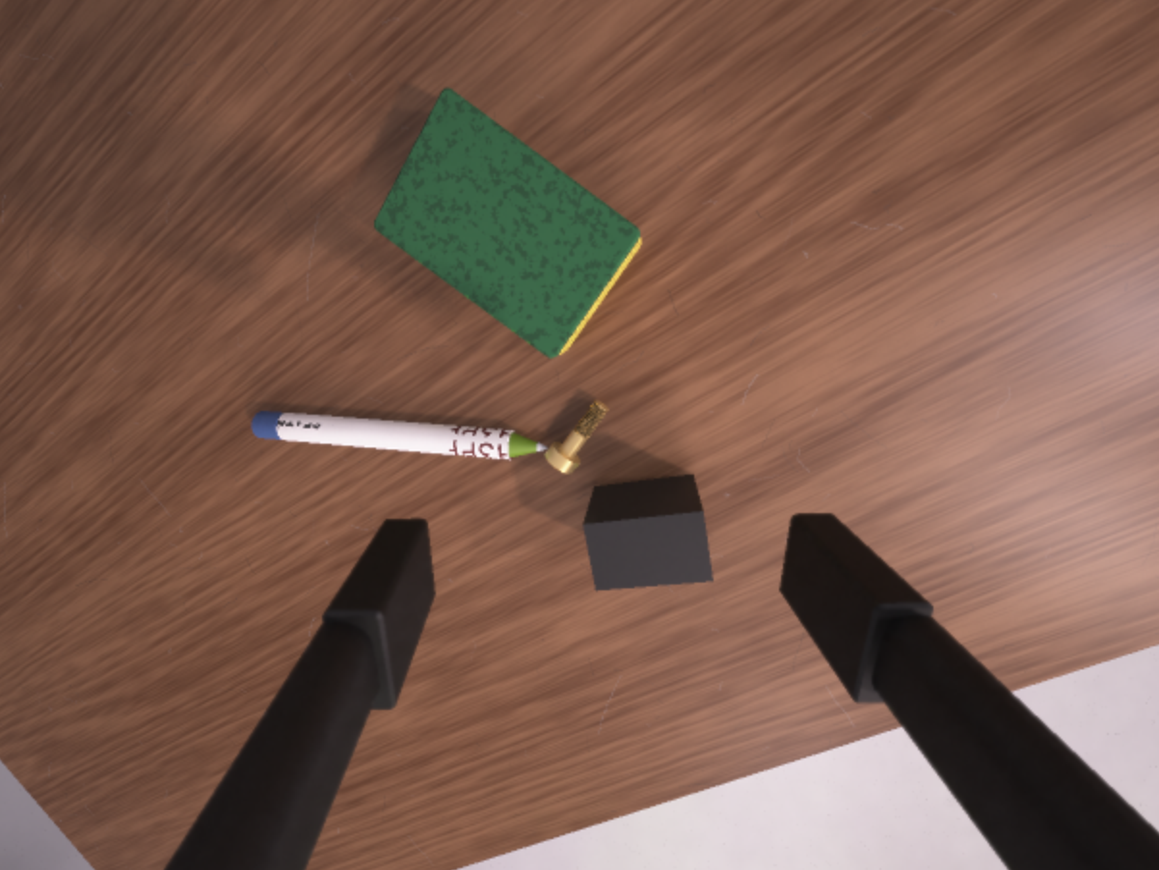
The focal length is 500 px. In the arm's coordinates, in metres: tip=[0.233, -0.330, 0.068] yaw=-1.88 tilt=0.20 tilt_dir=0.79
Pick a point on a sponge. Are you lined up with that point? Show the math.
Sponge: at (506, 226)
Where the gripper would land: (630, 415)
Gap right in the picture: about -0.046 m
Gap up in the picture: about 0.077 m
Picture right, in the arm's axes = (cos(yaw), sin(yaw)) = (cos(-1.88), sin(-1.88)) = (-0.304, -0.953)
Picture up, in the arm's axes = (-sin(yaw), cos(yaw)) = (0.953, -0.304)
Move = gap right * picture right + gap up * picture up = -0.046 * (-0.304, -0.953) + 0.077 * (0.953, -0.304) = (0.087, 0.020) m
Goal = tip + move = (0.233, -0.330) + (0.087, 0.020) = (0.320, -0.310) m
Distance to move = sqrt(0.087^2 + 0.020^2) = 0.089 m
Lined up (within 0.02 m)? 0.089 >= 0.02, so no
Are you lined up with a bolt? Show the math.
Bolt: at (573, 442)
Where the gripper would land: (630, 415)
Gap right in the picture: about -0.024 m
Gap up in the picture: about -0.011 m
Picture right, in the arm's axes = (cos(yaw), sin(yaw)) = (cos(-1.88), sin(-1.88)) = (-0.304, -0.953)
Picture up, in the arm's axes = (-sin(yaw), cos(yaw)) = (0.953, -0.304)
Move = gap right * picture right + gap up * picture up = -0.024 * (-0.304, -0.953) + (-0.011) * (0.953, -0.304) = (-0.003, 0.026) m
Goal = tip + move = (0.233, -0.330) + (-0.003, 0.026) = (0.230, -0.304) m
Distance to move = sqrt((-0.003)^2 + 0.026^2) = 0.026 m
Lined up (within 0.02 m)? 0.026 >= 0.02, so no
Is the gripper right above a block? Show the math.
Block: at (646, 535)
Where the gripper would land: (630, 415)
Gap right in the picture: about 0.009 m
Gap up in the picture: about -0.038 m
Picture right, in the arm's axes = (cos(yaw), sin(yaw)) = (cos(-1.88), sin(-1.88)) = (-0.304, -0.953)
Picture up, in the arm's axes = (-sin(yaw), cos(yaw)) = (0.953, -0.304)
Move = gap right * picture right + gap up * picture up = 0.009 * (-0.304, -0.953) + (-0.038) * (0.953, -0.304) = (-0.039, 0.003) m
Goal = tip + move = (0.233, -0.330) + (-0.039, 0.003) = (0.194, -0.327) m
Distance to move = sqrt((-0.039)^2 + 0.003^2) = 0.039 m
Lined up (within 0.02 m)? 0.039 >= 0.02, so no
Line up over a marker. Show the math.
Marker: at (394, 435)
Where the gripper would land: (630, 415)
Gap right in the picture: about -0.107 m
Gap up in the picture: about -0.009 m
Picture right, in the arm's axes = (cos(yaw), sin(yaw)) = (cos(-1.88), sin(-1.88)) = (-0.304, -0.953)
Picture up, in the arm's axes = (-sin(yaw), cos(yaw)) = (0.953, -0.304)
Move = gap right * picture right + gap up * picture up = -0.107 * (-0.304, -0.953) + (-0.009) * (0.953, -0.304) = (0.024, 0.105) m
Goal = tip + move = (0.233, -0.330) + (0.024, 0.105) = (0.257, -0.225) m
Distance to move = sqrt(0.024^2 + 0.105^2) = 0.108 m
Lined up before the move (within 0.02 m)? 0.108 >= 0.02, so no
